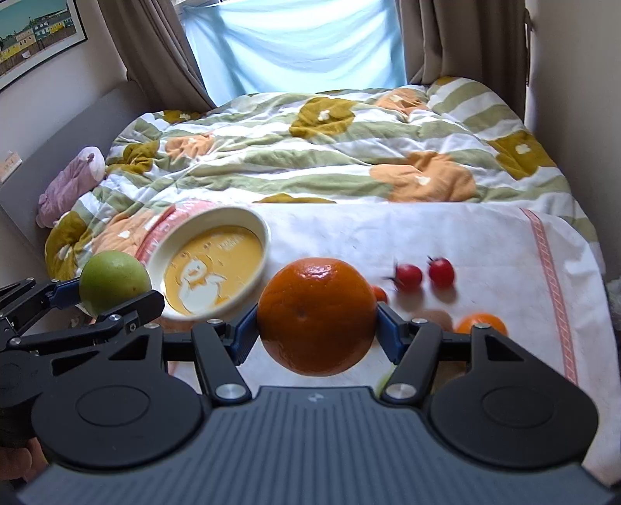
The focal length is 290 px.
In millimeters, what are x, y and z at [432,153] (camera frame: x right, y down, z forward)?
(345, -249, 767)

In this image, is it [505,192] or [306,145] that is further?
[306,145]

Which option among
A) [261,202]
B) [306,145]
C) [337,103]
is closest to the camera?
[261,202]

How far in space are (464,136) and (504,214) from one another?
1.671 ft

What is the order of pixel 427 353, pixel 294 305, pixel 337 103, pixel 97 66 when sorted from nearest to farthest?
pixel 427 353, pixel 294 305, pixel 337 103, pixel 97 66

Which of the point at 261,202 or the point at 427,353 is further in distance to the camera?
the point at 261,202

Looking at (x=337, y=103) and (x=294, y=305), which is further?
(x=337, y=103)

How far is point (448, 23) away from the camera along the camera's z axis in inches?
32.19

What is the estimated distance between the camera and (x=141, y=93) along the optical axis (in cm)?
135.8

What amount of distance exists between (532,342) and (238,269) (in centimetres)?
37.7

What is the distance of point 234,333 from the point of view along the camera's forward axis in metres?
0.100

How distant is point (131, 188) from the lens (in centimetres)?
96.0

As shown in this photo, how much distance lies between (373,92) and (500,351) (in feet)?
4.320

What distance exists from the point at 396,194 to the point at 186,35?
4.990 ft

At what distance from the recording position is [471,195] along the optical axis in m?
0.641

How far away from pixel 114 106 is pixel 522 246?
1.777 m

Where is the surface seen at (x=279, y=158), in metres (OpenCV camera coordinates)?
(-0.110, -0.257, 0.897)

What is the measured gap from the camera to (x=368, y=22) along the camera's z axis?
112.9cm

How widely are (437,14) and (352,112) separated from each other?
0.583 meters

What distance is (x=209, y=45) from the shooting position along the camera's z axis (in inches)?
51.97

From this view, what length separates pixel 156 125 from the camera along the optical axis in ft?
4.068

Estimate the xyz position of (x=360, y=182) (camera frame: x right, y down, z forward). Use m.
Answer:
(0.119, -0.144, 0.729)

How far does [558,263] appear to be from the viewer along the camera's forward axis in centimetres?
27.6
